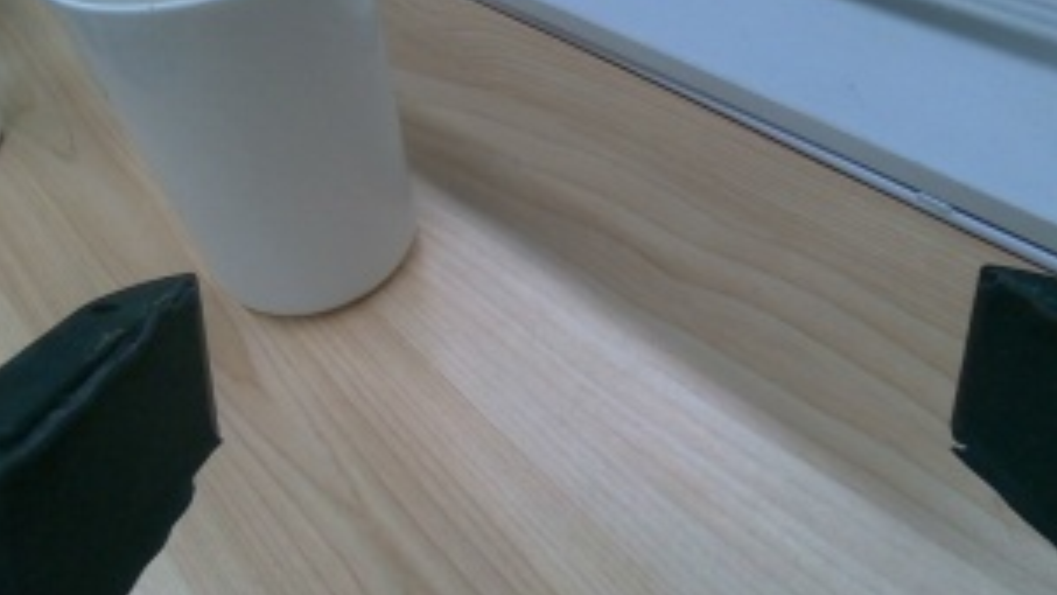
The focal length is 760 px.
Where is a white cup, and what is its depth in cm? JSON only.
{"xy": [271, 43], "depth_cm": 15.6}
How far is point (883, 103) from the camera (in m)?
0.244
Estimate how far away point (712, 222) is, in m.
0.237
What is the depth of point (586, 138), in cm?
26.9
